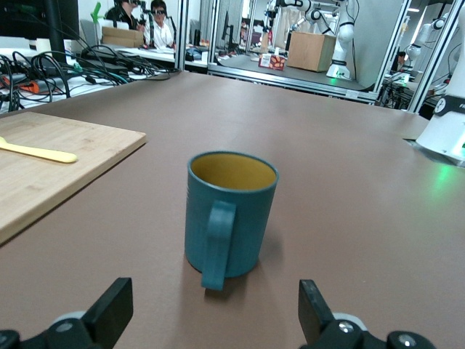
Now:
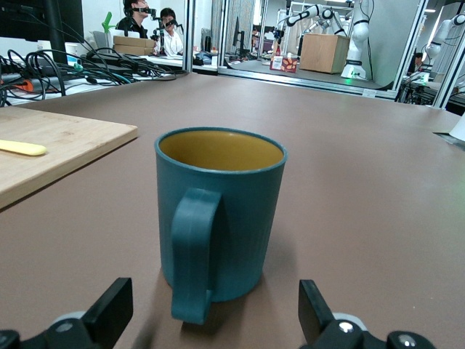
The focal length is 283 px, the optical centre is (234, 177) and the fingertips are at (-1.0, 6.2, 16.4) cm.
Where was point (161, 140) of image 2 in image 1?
[191, 163]
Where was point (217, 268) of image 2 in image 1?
[229, 255]
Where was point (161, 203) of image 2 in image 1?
[191, 209]
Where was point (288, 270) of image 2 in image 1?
[277, 255]
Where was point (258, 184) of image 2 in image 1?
[260, 198]
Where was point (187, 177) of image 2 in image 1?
[213, 194]
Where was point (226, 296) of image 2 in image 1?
[234, 273]
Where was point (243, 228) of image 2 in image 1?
[249, 228]
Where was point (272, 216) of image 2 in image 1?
[267, 218]
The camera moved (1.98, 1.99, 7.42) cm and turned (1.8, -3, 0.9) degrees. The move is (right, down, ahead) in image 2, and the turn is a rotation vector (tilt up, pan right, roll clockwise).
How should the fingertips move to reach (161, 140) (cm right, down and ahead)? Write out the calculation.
Match in image 1: (191, 163)
Lens distortion: small
Without the rotation = (191, 163) rotated by (-1.8, 3, -0.9) degrees = (206, 173)
Parallax in x = 206 - 161 = 45 px
Pixels from centre = 206 - 234 = -28 px
Depth = (focal length * move right - pixels from centre * move ahead) / parallax = (283 * 1.98 - (-28) * 7.42) / 45 = (560.34 - (-207.76)) / 45 = 768.1 / 45 = 17.1 cm
Right of the camera = (x - centre x) * depth / focal length = (161 - 234) * 17.1 / 283 = -4.4 cm
Down from the camera = (y - centre y) * depth / focal length = (140 - 177) * 17.1 / 283 = -2.2 cm
From the fingertips = (right, down, depth) - fingertips = (-4.4, -2.2, 17.1) - (-1.0, 6.2, 16.4) = (-3.4, -8.4, 0.7) cm
Between the fingers? no
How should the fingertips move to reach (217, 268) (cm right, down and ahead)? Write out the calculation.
Match in image 1: (229, 255)
Lens distortion: small
Without the rotation = (229, 255) rotated by (-1.8, 3, -0.9) degrees = (245, 265)
Parallax in x = 245 - 217 = 28 px
Pixels from centre = 245 - 234 = 11 px
Depth = (focal length * move right - pixels from centre * move ahead) / parallax = (283 * 1.98 - 11 * 7.42) / 28 = (560.34 - 81.62) / 28 = 478.72 / 28 = 17.1 cm
Right of the camera = (x - centre x) * depth / focal length = (217 - 234) * 17.1 / 283 = -1.0 cm
Down from the camera = (y - centre y) * depth / focal length = (268 - 177) * 17.1 / 283 = 5.5 cm
From the fingertips = (right, down, depth) - fingertips = (-1.0, 5.5, 17.1) - (-1.0, 6.2, 16.4) = (0.0, -0.7, 0.7) cm
Between the fingers? maybe
